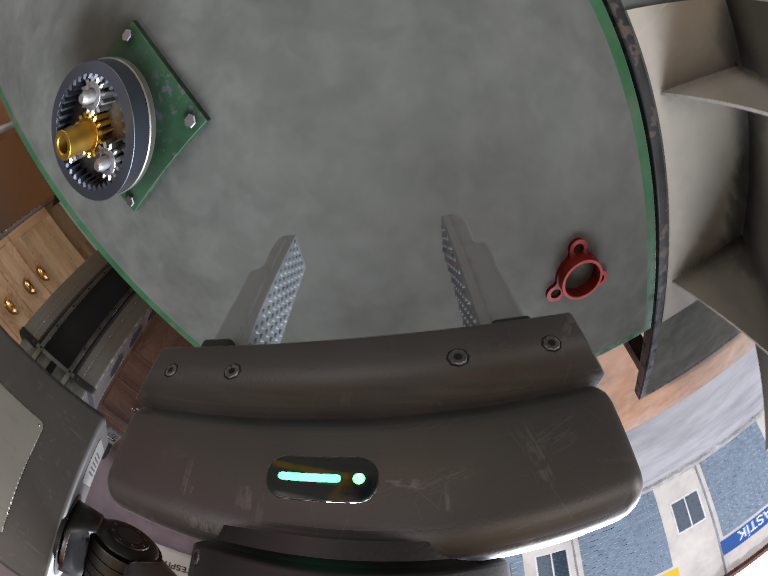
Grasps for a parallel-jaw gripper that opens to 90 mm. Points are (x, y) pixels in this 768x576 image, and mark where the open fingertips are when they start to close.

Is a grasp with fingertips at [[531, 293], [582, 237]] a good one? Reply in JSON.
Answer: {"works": false, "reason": "slips"}

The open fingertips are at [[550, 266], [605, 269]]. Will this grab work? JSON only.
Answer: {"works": true}

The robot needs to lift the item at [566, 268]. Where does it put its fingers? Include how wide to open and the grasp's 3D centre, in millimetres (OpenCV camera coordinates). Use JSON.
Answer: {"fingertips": [[562, 304], [594, 236]], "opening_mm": 90, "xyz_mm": [209, -17, 287]}

